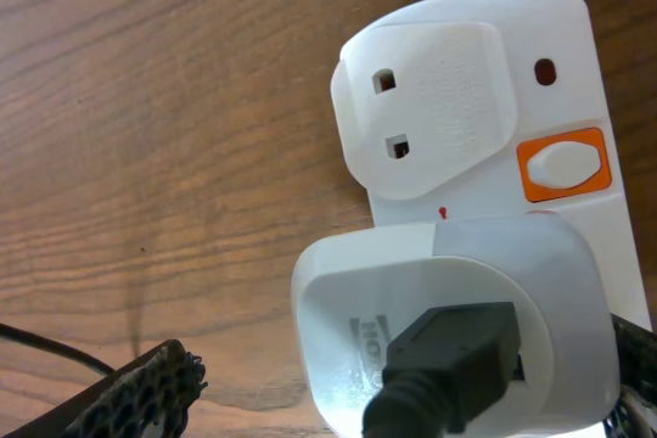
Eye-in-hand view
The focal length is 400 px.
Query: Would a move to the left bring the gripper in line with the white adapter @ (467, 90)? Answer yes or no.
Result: no
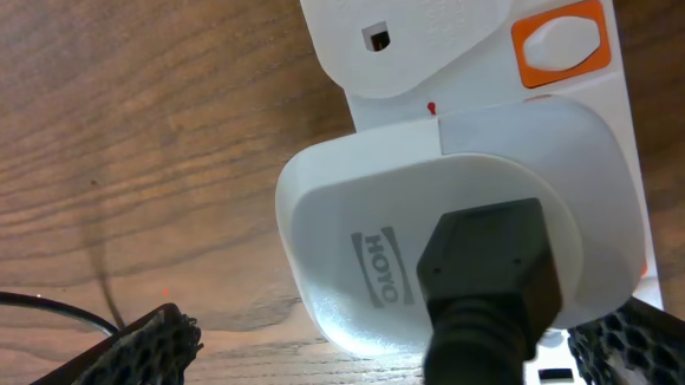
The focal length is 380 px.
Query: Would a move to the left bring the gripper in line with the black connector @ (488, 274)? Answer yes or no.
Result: no
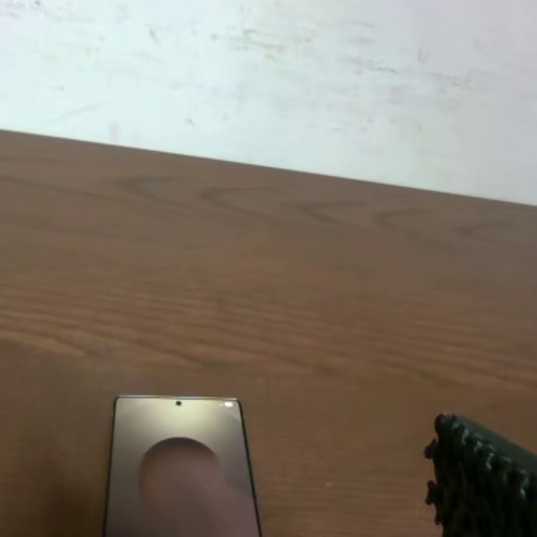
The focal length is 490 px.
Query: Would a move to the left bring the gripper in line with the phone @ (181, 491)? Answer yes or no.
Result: yes
